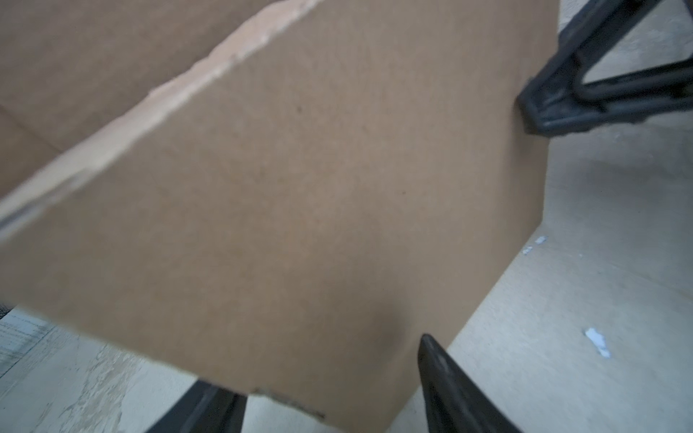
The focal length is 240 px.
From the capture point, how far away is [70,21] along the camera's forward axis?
2.57 inches

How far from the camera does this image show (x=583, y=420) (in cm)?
9.4

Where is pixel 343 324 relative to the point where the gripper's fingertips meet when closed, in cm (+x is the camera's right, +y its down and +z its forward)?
(0.4, -1.8, -2.0)

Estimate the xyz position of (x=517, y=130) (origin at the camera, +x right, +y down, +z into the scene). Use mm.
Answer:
(72, -28, 94)

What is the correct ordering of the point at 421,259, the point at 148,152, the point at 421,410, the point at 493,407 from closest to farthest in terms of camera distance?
1. the point at 148,152
2. the point at 493,407
3. the point at 421,259
4. the point at 421,410

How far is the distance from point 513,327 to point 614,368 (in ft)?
0.109

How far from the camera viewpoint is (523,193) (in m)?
0.117

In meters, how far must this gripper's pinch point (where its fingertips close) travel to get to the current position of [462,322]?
0.080

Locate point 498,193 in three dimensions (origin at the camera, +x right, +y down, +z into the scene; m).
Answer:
(0.071, -0.006, 0.103)

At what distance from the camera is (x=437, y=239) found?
89mm

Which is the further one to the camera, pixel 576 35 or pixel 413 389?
pixel 413 389

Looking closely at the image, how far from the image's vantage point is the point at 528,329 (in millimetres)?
118

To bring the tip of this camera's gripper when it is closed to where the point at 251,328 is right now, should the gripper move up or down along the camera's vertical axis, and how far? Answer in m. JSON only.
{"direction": "up", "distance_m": 0.025}

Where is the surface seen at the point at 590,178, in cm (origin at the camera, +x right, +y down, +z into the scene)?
(15.9, -1.8, 14.9)

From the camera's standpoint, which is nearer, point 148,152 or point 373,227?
point 148,152

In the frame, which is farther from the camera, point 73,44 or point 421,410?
point 421,410

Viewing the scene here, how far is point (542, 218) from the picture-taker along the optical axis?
148 millimetres

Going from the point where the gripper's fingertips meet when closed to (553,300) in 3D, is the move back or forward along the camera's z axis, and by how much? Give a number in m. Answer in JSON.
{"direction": "forward", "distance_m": 0.027}

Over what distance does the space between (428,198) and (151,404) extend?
0.278 meters

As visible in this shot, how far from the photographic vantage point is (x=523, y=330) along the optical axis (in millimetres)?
119

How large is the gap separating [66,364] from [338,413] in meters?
0.451

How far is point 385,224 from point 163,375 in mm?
268

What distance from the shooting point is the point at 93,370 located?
0.286 meters

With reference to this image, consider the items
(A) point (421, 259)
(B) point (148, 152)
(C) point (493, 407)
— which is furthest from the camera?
(A) point (421, 259)

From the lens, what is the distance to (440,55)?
6.3 cm

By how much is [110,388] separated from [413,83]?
0.371 meters

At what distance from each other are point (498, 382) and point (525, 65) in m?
0.125
